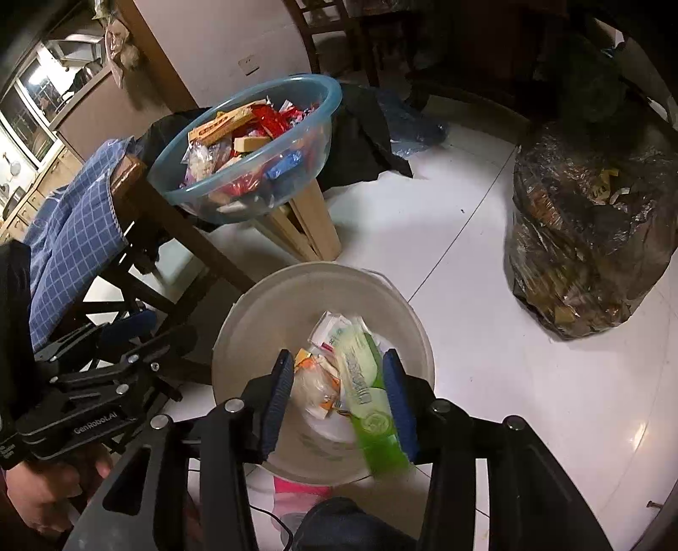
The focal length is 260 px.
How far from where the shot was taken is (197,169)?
0.329 m

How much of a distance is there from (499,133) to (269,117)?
85.7 cm

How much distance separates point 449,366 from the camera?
0.455 meters

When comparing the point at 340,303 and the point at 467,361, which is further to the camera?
the point at 467,361

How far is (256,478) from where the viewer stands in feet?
1.418

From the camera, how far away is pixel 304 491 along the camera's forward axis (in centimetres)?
34.6

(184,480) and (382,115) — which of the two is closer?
(184,480)

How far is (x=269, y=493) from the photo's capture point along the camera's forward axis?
0.407 m

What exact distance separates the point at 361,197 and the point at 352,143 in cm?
16.0

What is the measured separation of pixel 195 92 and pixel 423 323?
1237 millimetres

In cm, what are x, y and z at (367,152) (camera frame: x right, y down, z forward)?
(8.0, -38.8, 66.3)

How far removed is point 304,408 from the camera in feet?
1.407

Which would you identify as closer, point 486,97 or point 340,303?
point 340,303

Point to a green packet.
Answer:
(373, 407)

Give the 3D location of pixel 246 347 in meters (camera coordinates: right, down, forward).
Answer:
(-0.127, 0.079, 0.337)

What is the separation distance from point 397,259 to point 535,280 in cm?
31.2

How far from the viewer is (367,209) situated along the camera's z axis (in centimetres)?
66.4

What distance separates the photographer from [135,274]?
81.9cm
